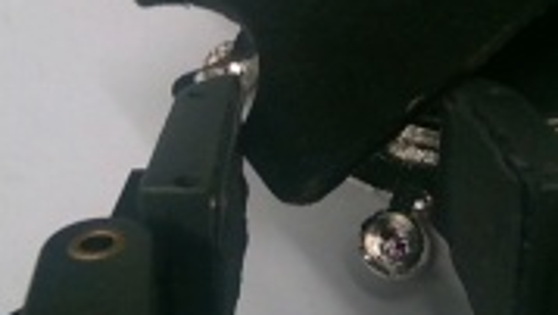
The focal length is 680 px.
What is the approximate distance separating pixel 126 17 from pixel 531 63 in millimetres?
106

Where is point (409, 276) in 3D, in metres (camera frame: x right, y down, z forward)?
(0.022, 0.019, 0.114)

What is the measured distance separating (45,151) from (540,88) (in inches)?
4.52

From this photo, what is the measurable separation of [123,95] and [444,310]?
3.54 inches

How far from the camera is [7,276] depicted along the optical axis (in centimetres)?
15.3

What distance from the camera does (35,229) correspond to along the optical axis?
15.6 centimetres

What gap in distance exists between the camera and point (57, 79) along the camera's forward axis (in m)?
0.175

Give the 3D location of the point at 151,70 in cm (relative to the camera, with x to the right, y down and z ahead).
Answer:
(-3.1, -2.1, 16.3)

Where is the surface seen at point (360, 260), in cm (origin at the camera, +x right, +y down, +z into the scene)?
(1.4, 1.8, 12.2)

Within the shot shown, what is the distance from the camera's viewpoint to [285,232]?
13.2 centimetres

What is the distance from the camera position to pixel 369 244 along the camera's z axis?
11.3cm

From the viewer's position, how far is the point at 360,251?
0.121 meters

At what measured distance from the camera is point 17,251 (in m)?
0.155

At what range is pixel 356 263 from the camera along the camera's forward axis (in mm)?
123

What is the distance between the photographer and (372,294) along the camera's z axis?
0.120m
